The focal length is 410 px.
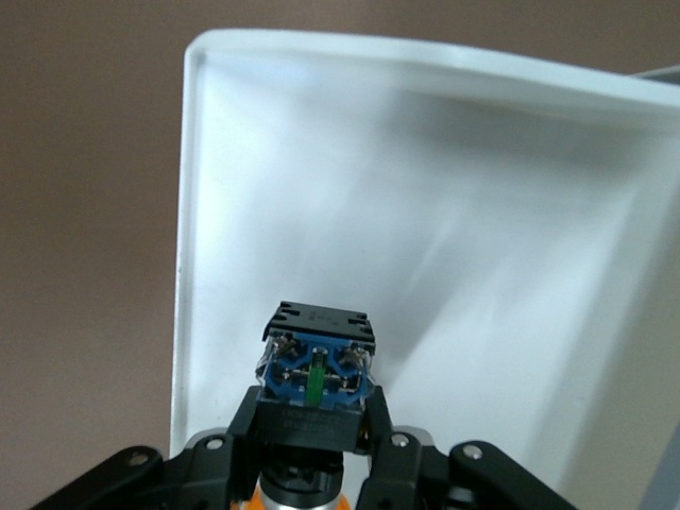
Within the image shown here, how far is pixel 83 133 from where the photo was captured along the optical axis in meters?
0.343

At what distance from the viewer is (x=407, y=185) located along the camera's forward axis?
9.31 inches

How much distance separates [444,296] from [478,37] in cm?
23.4

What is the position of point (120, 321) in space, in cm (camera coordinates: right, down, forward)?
(-21.6, 6.3, 39.8)

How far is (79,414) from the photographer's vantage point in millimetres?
429

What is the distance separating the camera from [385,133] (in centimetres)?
22.9

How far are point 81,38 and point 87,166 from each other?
10.0cm

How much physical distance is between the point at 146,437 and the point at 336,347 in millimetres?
408

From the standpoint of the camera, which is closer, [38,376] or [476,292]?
[476,292]

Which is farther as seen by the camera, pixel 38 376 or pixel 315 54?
pixel 38 376

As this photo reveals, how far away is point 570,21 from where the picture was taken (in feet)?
1.131

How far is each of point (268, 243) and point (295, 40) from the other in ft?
0.356

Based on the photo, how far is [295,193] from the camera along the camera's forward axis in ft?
0.772

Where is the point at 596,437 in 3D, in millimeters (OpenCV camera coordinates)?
(158, 112, 252)

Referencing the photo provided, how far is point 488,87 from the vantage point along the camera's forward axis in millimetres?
203

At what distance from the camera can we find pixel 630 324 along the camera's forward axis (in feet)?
0.789

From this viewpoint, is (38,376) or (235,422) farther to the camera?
(38,376)

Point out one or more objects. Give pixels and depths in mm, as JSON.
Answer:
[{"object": "button", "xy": [318, 366], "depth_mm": 131}, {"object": "white drawer floor", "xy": [478, 213], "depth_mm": 239}]
